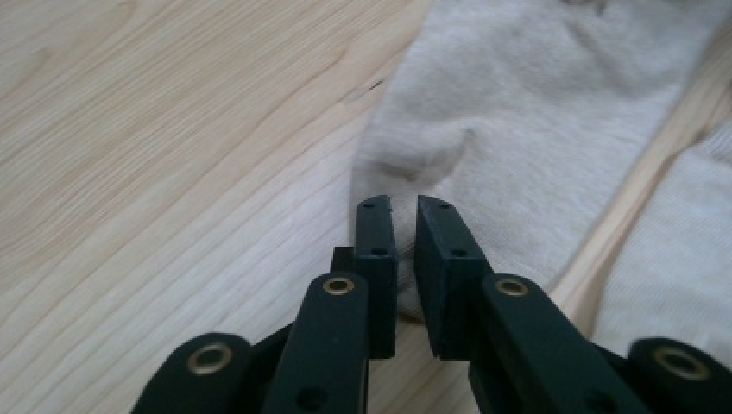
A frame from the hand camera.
* **point <313, 183> depth value:** 12.7 cm
* **point <408, 250> distance to camera:** 10.0 cm
* **point <700, 166> distance from point <472, 102>:** 7.2 cm
* **point <472, 102> distance from lens:** 11.6 cm
* **point <320, 238> z distance from camera:** 12.0 cm
* **distance from point <408, 250> to point <247, 80>:** 9.7 cm
* **point <700, 166> distance from viewpoint:** 11.4 cm
* **point <178, 61> depth value:** 15.4 cm
